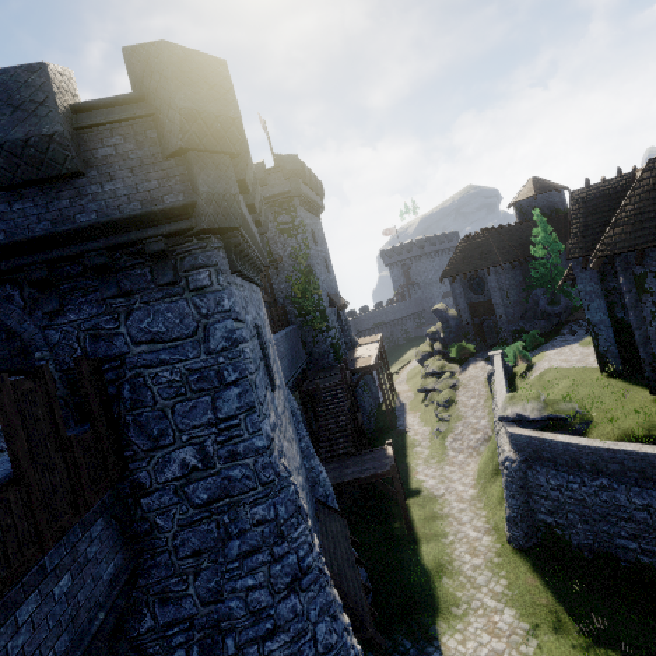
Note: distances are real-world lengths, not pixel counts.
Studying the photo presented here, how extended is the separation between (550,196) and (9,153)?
161 feet

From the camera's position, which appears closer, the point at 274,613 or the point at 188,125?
the point at 188,125

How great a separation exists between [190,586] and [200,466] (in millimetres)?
2177

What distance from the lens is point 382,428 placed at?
36.9 metres

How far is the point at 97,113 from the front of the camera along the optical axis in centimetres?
781

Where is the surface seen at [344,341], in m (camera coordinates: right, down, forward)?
(1.67, 1.14, 42.41)

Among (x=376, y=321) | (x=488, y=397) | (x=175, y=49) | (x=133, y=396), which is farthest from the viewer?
(x=376, y=321)

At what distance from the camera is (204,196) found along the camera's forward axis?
26.1 feet

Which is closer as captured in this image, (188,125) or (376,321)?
(188,125)

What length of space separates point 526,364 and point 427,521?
43.7 ft

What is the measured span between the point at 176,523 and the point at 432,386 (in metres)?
32.1

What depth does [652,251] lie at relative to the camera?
615 inches

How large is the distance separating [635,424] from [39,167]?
18710 mm

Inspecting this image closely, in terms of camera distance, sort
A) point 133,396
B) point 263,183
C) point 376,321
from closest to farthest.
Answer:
point 133,396
point 263,183
point 376,321

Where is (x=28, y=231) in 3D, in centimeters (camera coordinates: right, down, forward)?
(-508, -168, 784)

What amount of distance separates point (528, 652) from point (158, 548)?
40.2 ft

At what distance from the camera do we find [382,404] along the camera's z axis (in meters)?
43.3

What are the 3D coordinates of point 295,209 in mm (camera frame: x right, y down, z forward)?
(-2524, -9631, 35312)

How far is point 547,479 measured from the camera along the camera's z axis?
54.4 feet

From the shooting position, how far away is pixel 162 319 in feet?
28.1

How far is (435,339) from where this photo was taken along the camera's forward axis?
44.9 m

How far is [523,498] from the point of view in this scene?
17.7m

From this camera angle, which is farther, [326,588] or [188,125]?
[326,588]
